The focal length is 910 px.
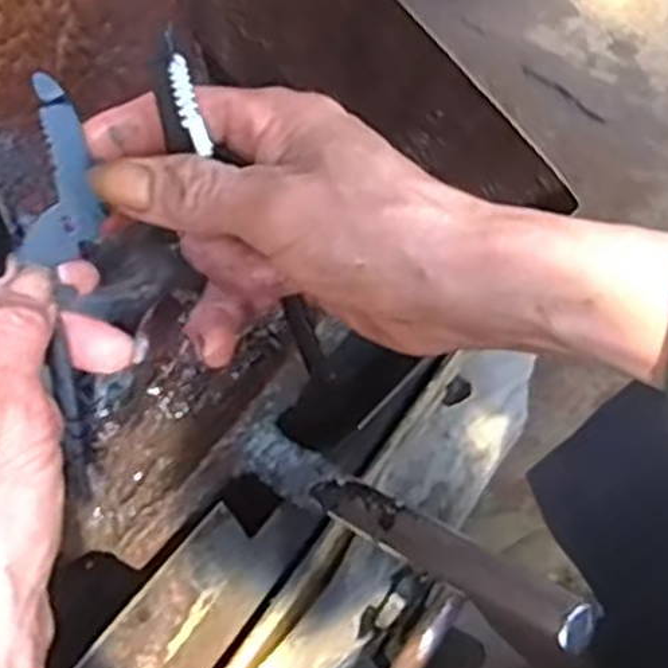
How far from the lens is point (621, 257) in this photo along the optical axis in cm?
28.0

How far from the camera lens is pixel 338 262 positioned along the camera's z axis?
0.927ft

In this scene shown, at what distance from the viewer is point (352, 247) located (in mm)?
281

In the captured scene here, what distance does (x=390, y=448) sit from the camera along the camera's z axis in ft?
1.688

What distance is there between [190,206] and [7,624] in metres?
0.131

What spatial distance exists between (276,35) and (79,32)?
4.60 inches

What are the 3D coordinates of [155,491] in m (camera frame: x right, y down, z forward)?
(-0.076, 0.068, 0.415)

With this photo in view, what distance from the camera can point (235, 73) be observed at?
613mm

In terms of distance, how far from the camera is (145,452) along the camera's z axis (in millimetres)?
423

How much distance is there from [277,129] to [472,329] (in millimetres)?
92

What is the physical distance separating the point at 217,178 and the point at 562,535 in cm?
42.1

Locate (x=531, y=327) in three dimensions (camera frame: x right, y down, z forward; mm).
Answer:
(65, -2, 289)

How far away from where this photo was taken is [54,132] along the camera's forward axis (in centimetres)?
31.0

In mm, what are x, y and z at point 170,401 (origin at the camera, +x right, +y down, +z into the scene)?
(-73, 30, 431)

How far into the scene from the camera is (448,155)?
0.508m

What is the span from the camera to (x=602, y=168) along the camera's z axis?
1.498 meters
